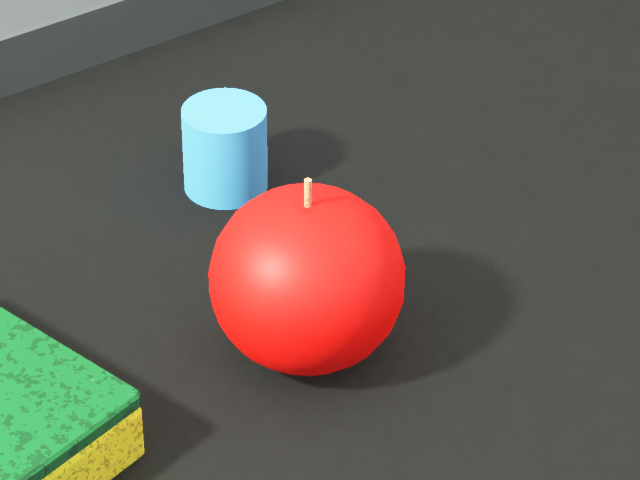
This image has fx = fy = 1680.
What's the camera depth reading for point 201,156? No need to be exact.
63 cm
What's the camera depth reading for the cylinder at 224,147? No need to be exact.
63 cm
What's the camera depth reading for point 255,159? No need to be exact.
64 cm
What's the camera depth reading for point 236,275? No need to be exact.
54 cm
What's the camera depth reading for point 266,176? No need to be exact.
65 cm
What's the camera depth reading for point 125,28? No need to be exact.
73 cm
Does point 320,147 lie farther from the camera than point 249,304? Write 1 for yes and 0 for no.
1
From point 236,275, how far is point 255,159? No need to be exact.
11 cm
